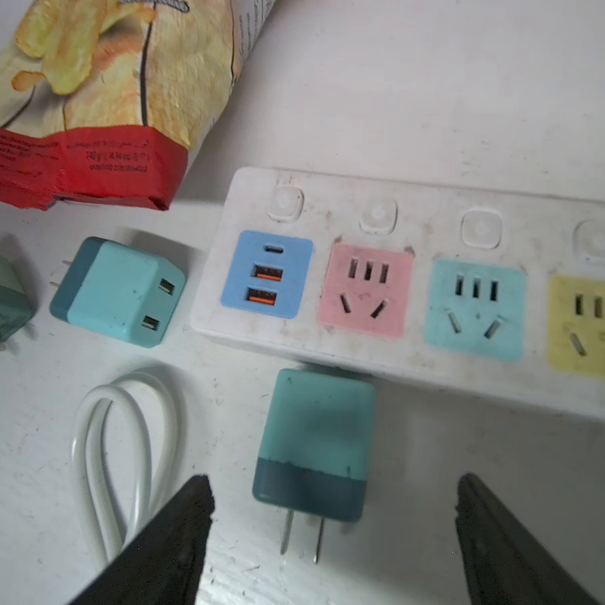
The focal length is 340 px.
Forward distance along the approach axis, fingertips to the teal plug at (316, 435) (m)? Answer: The teal plug at (316, 435): 0.030 m.
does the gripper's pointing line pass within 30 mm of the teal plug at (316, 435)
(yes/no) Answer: Yes.
